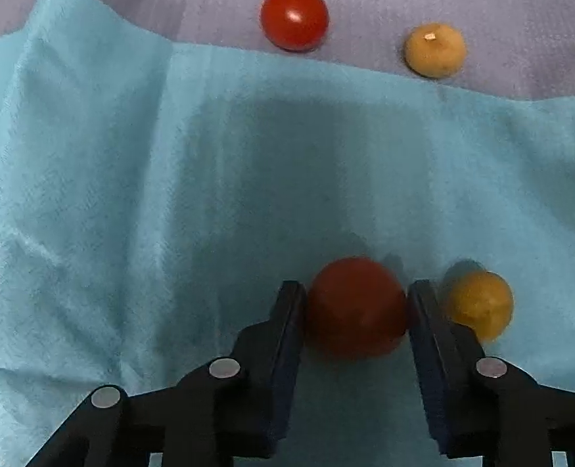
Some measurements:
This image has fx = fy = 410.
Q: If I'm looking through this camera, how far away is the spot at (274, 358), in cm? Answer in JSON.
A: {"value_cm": 8.7}
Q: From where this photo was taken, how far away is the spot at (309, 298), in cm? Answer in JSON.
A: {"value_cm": 11.8}
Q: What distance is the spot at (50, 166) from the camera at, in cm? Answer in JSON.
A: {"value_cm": 10.8}
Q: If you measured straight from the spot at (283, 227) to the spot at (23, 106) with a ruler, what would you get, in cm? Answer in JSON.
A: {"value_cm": 9.6}
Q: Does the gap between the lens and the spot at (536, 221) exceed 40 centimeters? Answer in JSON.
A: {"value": false}
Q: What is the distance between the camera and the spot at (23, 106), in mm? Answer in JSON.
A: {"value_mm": 102}
